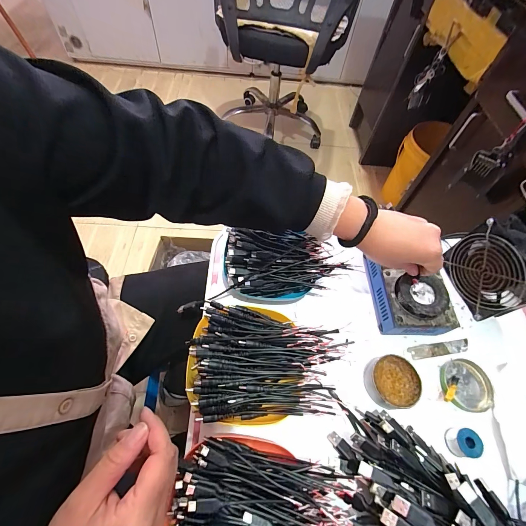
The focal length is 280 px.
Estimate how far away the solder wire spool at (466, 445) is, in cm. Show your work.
Opposite edges: (445, 443), (483, 443)
Physical span ≈ 4.5 cm
Span in the image = 483 - 445 = 38 px
Depth = focal length · physical span / span in the image = 280 · 4.5 / 38 = 33.2 cm
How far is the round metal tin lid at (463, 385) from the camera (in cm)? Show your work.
Opposite edges: (440, 386), (492, 386)
Physical span ≈ 7.1 cm
Span in the image = 492 - 440 = 52 px
Depth = focal length · physical span / span in the image = 280 · 7.1 / 52 = 38.2 cm
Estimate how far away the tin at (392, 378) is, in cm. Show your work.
Opposite edges: (363, 382), (421, 382)
Physical span ≈ 7.6 cm
Span in the image = 421 - 363 = 58 px
Depth = focal length · physical span / span in the image = 280 · 7.6 / 58 = 36.7 cm
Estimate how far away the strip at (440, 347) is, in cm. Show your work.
Opposite edges: (407, 353), (468, 344)
Physical span ≈ 8.9 cm
Span in the image = √((468 - 407)² + (353 - 344)²) = 62 px
Depth = focal length · physical span / span in the image = 280 · 8.9 / 62 = 40.2 cm
